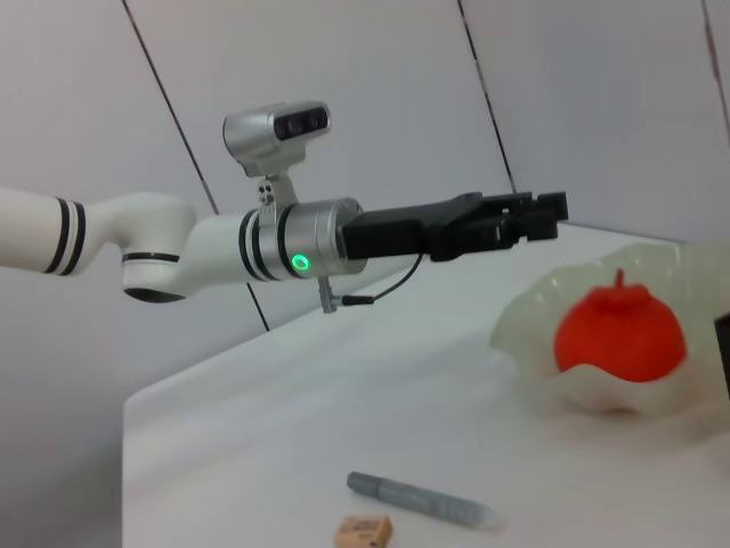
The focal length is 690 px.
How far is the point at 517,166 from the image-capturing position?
0.96m

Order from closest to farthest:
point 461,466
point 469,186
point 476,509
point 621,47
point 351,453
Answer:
point 476,509
point 461,466
point 351,453
point 621,47
point 469,186

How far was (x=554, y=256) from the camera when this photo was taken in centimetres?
80.9

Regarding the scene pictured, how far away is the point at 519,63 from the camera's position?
0.86m

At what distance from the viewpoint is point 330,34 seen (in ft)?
2.88

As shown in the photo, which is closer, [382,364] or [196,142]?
[382,364]

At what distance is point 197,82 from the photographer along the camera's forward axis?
84.1 cm

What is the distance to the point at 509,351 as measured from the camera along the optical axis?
0.52 metres

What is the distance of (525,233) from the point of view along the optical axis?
47.9cm

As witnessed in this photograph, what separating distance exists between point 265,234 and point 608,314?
25.9 cm

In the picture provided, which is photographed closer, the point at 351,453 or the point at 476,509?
the point at 476,509

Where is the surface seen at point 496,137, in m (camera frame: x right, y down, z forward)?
(0.175, -0.195, 0.976)

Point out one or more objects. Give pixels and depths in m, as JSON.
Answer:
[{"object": "green light", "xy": [299, 263], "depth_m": 0.529}]

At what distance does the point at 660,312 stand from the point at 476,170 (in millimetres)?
530

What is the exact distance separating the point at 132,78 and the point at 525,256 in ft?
1.68

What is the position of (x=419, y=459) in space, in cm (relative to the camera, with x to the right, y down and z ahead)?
(3.4, 13.6, 51.3)

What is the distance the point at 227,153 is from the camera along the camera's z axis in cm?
86.8

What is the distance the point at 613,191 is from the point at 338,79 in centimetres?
36.9
